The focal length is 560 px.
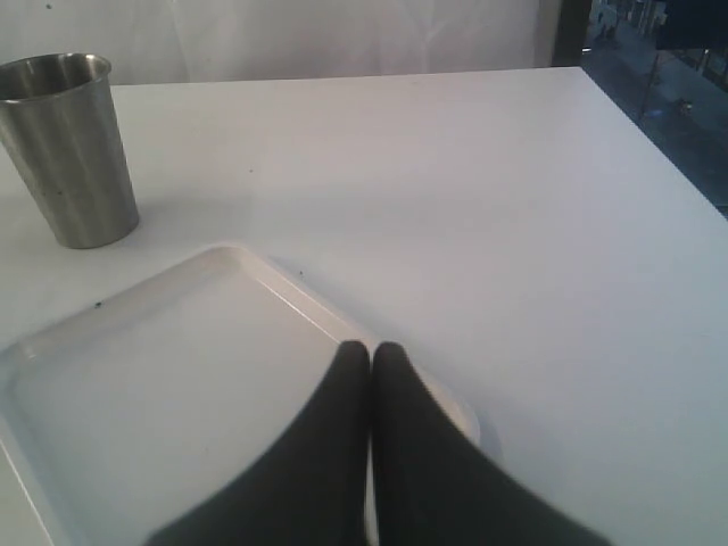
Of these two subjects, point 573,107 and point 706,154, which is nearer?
point 573,107

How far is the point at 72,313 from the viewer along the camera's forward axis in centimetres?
35.9

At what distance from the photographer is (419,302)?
1.213 ft

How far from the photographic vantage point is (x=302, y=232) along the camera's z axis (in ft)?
1.450

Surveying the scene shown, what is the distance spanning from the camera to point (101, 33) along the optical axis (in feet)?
2.310

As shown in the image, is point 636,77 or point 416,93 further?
point 636,77

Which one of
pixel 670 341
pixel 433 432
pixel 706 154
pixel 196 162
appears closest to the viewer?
pixel 433 432

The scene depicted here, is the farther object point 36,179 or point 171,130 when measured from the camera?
point 171,130

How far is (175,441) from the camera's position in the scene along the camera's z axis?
290 mm

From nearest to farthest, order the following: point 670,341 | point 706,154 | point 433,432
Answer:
1. point 433,432
2. point 670,341
3. point 706,154

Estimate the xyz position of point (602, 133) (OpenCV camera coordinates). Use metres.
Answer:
(0.241, -0.115, 0.568)

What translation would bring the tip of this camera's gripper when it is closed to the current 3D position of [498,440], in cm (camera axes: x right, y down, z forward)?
(6.7, 6.3, 16.2)

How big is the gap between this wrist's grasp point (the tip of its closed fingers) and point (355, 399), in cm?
3.0

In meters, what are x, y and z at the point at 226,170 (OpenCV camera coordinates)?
(-0.129, -0.074, 0.532)

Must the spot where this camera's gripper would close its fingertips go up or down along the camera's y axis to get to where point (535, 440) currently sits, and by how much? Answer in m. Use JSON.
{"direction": "down", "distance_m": 0.062}

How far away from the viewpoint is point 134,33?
0.705m

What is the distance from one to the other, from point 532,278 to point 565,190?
0.426 ft

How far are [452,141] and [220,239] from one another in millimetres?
259

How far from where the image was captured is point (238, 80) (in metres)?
0.745

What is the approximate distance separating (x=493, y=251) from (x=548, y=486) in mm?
185

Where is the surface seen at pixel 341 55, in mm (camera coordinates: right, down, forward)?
(-27, -248, 723)

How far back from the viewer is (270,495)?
0.065 m

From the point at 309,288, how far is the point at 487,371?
0.133 metres

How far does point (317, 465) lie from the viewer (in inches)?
2.86

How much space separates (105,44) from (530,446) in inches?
27.18

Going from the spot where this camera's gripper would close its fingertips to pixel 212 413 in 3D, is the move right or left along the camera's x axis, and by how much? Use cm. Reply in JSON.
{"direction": "left", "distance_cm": 8.3}

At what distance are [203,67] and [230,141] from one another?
0.660 ft
